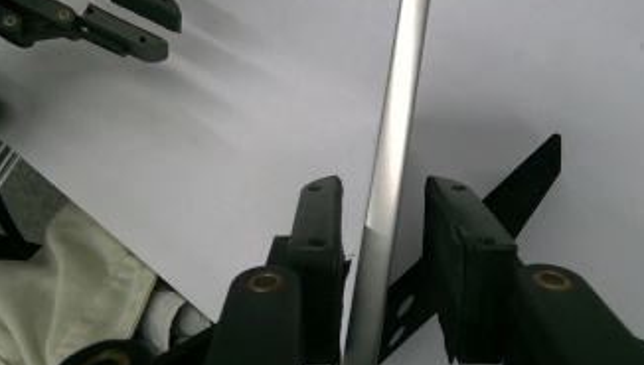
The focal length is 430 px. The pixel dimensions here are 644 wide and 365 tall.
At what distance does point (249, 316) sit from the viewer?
0.204 ft

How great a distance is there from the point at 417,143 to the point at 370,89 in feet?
0.147

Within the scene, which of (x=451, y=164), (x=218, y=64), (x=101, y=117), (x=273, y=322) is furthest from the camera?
(x=101, y=117)

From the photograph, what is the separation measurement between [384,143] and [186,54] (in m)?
0.270

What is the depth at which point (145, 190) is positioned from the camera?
0.977 ft

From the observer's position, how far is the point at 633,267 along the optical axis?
19.6 cm

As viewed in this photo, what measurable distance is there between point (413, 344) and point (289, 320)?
182 mm

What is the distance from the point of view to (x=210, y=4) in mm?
310

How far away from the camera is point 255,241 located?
0.865 ft

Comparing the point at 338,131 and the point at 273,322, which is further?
the point at 338,131

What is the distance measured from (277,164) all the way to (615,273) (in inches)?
7.52

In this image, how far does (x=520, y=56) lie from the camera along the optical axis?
231mm

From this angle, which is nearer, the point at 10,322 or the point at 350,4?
the point at 350,4

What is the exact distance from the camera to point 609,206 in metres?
0.204

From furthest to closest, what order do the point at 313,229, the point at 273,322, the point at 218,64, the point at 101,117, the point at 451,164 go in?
the point at 101,117 > the point at 218,64 > the point at 451,164 > the point at 313,229 > the point at 273,322

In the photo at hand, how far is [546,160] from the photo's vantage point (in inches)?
8.41

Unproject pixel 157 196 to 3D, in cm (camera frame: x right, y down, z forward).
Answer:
(-11.0, 0.9, 29.4)

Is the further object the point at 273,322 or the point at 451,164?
the point at 451,164

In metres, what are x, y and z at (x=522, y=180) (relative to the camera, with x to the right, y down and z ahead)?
(0.103, -0.001, 0.214)

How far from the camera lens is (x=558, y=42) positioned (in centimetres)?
22.6

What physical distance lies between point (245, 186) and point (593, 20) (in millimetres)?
220

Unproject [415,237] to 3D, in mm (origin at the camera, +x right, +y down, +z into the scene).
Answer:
(51, 30, 232)

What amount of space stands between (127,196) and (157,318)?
8.7cm
